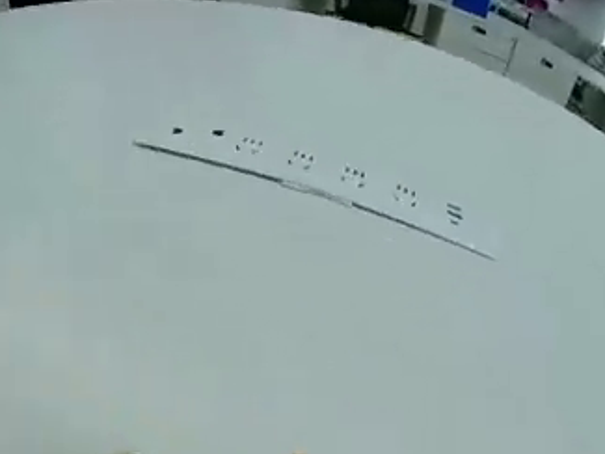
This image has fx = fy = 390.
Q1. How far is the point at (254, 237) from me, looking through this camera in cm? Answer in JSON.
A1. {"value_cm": 23.6}

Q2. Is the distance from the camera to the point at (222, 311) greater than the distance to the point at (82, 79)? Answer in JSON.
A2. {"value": false}

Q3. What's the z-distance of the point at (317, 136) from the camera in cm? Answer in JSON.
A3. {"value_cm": 33.9}

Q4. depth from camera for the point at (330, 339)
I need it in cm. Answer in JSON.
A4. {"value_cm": 19.3}

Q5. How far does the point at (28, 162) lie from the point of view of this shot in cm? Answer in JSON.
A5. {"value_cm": 25.8}

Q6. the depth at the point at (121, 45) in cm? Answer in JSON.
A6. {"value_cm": 48.1}

